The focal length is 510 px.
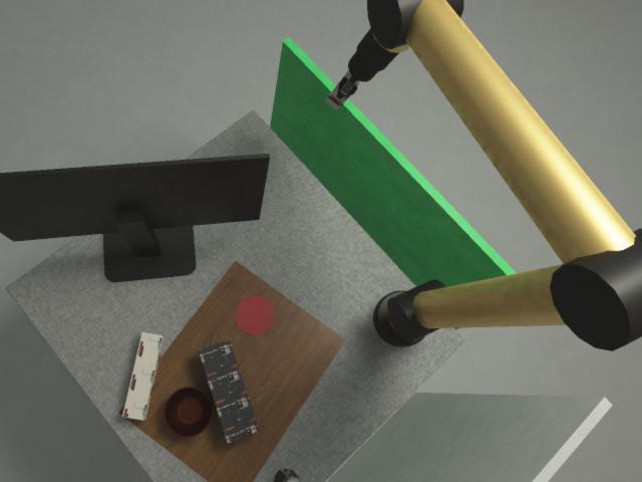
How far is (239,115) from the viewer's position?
2.214 m

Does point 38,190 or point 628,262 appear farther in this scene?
point 38,190

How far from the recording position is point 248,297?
1.243 metres

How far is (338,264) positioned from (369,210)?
23.3cm

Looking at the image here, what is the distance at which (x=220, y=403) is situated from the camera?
110.4 cm

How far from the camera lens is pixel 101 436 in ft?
5.821

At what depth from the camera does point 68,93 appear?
2109 millimetres

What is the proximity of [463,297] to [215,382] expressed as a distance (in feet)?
1.868

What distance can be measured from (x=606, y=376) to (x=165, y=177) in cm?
204.0

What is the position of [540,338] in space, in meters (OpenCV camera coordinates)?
(0.892, 0.400, 2.162)

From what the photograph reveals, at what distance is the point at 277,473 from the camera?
1135 mm

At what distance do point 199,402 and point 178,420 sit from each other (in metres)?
0.060

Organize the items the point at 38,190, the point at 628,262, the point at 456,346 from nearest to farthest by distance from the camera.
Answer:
the point at 628,262, the point at 38,190, the point at 456,346

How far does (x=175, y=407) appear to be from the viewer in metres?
1.140

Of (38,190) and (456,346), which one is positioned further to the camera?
(456,346)

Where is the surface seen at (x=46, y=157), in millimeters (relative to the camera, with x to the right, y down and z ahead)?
(-1127, -345, 2018)

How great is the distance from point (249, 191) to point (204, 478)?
651 millimetres

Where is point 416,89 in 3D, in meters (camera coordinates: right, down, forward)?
(0.440, -0.699, 2.402)

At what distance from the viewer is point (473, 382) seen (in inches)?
81.27

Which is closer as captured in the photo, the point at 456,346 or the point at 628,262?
the point at 628,262

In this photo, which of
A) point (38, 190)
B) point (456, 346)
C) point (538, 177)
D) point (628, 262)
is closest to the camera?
point (628, 262)

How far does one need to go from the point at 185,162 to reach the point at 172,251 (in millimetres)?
469

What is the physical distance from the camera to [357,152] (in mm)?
1303
